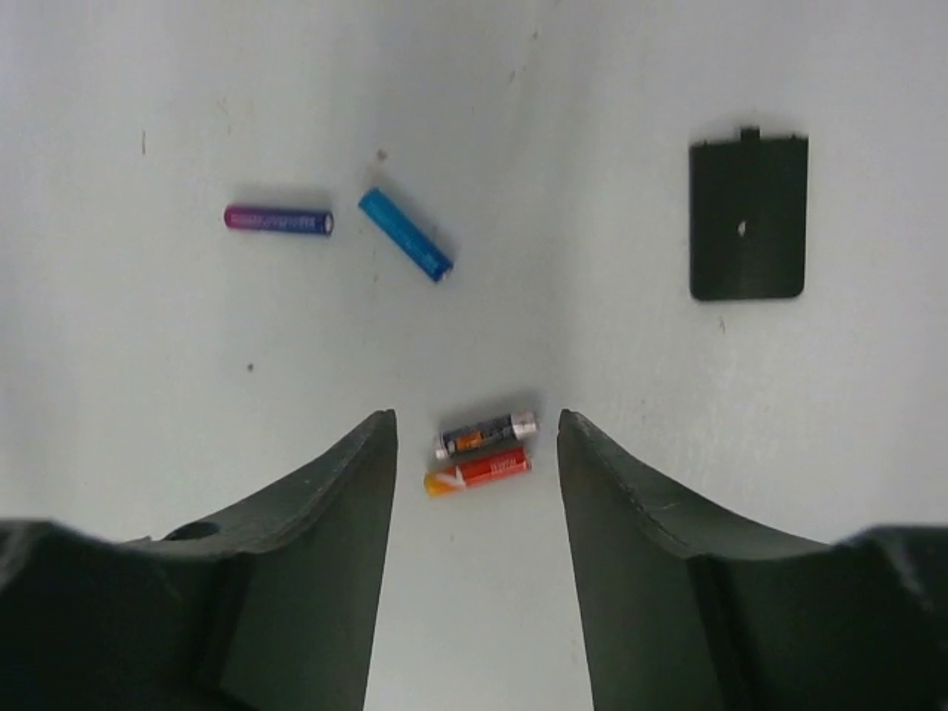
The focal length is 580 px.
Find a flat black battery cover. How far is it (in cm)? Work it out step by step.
Position in the image: (748, 217)
Opposite edges: (748, 128), (748, 299)
Apparent size = 299 - 128 = 171 px
Physical size ~ 5.9 cm
Depth = focal length * physical size / apparent size = 580 * 5.9 / 171 = 20.0 cm
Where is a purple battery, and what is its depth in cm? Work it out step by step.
Position in the image: (279, 219)
Opposite edges: (224, 216), (332, 223)
Apparent size = sqrt((332 - 224)**2 + (223 - 216)**2) = 108 px
Physical size ~ 4.4 cm
Depth = focal length * physical size / apparent size = 580 * 4.4 / 108 = 23.6 cm
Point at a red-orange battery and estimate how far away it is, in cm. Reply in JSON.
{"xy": [476, 473], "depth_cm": 22.7}
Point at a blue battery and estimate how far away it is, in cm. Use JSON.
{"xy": [406, 234], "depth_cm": 21.8}
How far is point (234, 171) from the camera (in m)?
0.235
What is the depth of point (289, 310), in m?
0.240
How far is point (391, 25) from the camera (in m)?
0.217
